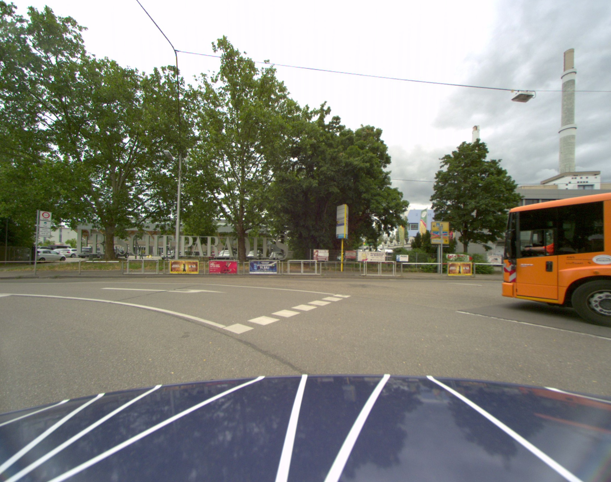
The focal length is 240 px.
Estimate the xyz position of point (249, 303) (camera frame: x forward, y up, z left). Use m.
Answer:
(7.45, -1.94, 1.70)

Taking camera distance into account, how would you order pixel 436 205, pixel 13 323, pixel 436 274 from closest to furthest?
pixel 13 323 → pixel 436 274 → pixel 436 205

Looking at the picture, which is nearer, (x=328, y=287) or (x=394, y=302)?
(x=394, y=302)

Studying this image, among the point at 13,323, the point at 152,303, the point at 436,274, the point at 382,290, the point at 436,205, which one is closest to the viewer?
the point at 13,323

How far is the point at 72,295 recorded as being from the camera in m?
8.42

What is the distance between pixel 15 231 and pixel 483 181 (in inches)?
1843

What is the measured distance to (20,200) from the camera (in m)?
17.2

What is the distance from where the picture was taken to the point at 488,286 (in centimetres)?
1262

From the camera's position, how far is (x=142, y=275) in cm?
1567

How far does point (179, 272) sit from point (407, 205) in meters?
17.0

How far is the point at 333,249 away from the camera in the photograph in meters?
21.8

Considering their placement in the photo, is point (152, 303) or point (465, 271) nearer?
point (152, 303)

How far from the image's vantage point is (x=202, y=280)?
14.3 meters

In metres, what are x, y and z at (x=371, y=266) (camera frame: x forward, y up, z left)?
(19.34, -2.10, -5.34)

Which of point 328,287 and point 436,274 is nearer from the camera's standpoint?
point 328,287

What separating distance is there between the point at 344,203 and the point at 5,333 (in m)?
20.9

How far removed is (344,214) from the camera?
724 inches

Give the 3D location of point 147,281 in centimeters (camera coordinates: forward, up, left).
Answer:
(1392, -233, 907)

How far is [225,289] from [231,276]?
6568 mm

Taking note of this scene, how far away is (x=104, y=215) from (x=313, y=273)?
17.5 meters

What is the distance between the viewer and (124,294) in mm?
8808

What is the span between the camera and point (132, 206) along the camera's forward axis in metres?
20.6

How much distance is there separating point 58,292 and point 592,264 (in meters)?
16.0
